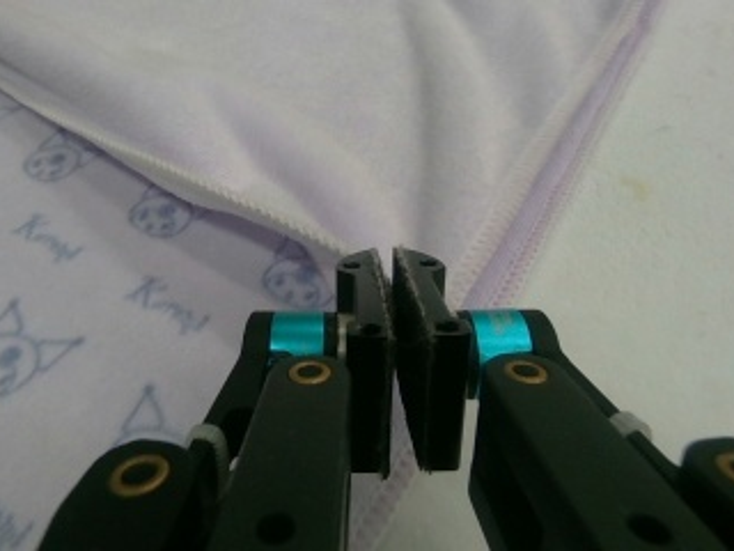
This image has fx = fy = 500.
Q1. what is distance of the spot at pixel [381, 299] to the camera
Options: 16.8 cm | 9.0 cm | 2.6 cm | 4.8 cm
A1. 9.0 cm

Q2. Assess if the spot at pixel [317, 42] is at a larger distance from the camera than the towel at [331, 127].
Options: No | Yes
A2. Yes

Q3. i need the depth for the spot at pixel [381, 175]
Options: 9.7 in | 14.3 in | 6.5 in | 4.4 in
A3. 6.5 in

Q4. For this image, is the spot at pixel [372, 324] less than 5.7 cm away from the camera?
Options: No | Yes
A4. No

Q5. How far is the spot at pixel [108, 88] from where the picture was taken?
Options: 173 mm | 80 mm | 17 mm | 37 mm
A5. 173 mm

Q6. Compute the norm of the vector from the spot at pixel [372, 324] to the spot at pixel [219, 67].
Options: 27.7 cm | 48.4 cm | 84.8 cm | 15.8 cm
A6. 15.8 cm

